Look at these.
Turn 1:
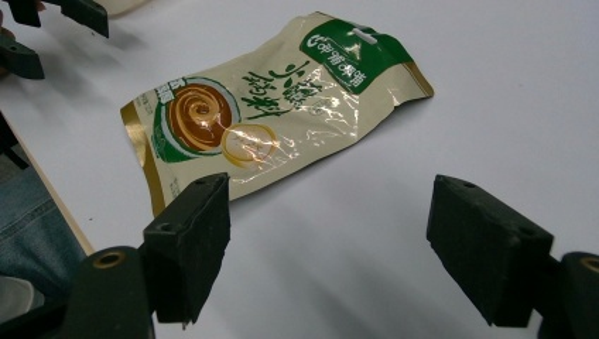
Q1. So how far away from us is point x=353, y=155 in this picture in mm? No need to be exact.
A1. 168

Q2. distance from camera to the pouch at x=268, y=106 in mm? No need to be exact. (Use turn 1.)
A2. 188

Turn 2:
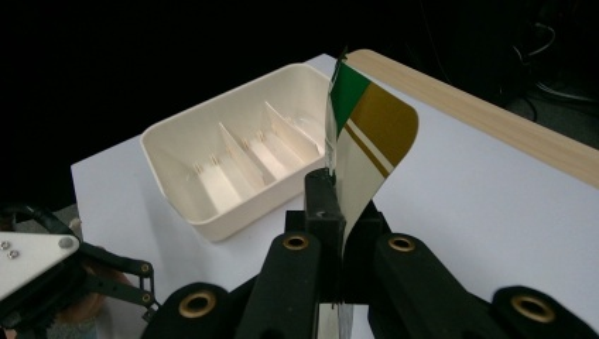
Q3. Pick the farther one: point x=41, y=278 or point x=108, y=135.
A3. point x=108, y=135

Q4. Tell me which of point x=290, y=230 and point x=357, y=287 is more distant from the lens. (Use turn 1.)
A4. point x=290, y=230

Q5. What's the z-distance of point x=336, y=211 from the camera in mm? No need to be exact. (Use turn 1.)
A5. 150

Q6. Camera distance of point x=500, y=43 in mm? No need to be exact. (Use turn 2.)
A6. 1186

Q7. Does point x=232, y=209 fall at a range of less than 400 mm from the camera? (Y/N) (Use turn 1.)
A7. Y

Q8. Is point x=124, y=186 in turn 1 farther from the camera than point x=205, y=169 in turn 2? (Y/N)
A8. N

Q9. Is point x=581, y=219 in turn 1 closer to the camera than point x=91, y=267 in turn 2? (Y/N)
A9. Y

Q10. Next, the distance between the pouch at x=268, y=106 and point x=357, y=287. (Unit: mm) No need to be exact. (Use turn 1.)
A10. 115

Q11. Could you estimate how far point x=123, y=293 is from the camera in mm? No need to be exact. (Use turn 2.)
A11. 228

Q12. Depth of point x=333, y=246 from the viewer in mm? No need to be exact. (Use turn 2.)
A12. 77

